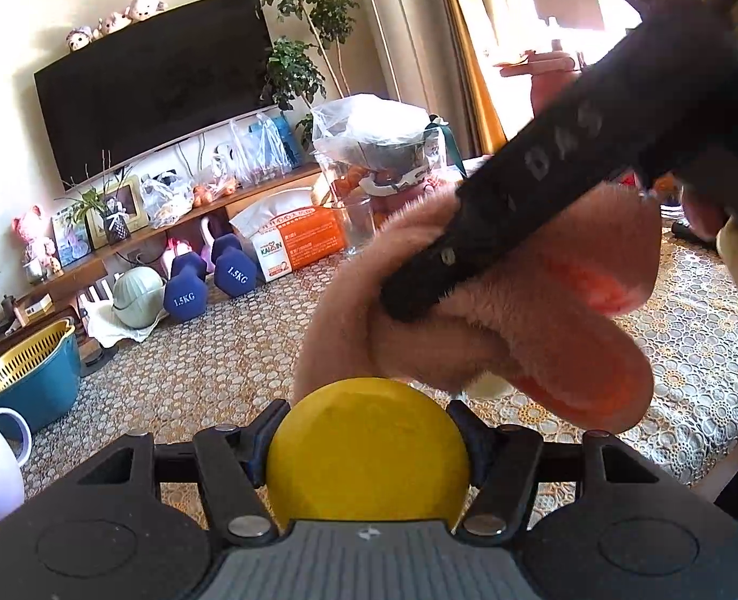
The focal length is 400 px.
What distance separates the round yellow container at x=367, y=464 from the camera in cm? Just the number. Answer: 9.4
what is distance of the fluffy pink cloth at x=533, y=330 to the camera
[cm] Just the number. Answer: 12.4
Please determine how far apart the point at x=666, y=233 and the round yellow container at x=367, y=464 are. [cm] Just the number. Answer: 49.3
What's the distance between the point at x=593, y=477 and the fluffy pink cloth at x=533, y=330 in cm? Just the number. Answer: 6.2
How far away does the point at x=172, y=402 sit from the point where this was shot in cm? Just the number. Answer: 33.8
Q: distance between the point at x=134, y=47 and the point at x=329, y=513 in cm? Just the number. Answer: 209.0
From this vantage point, how far off is the point at x=498, y=449 in cm? Just the number. Answer: 9.2
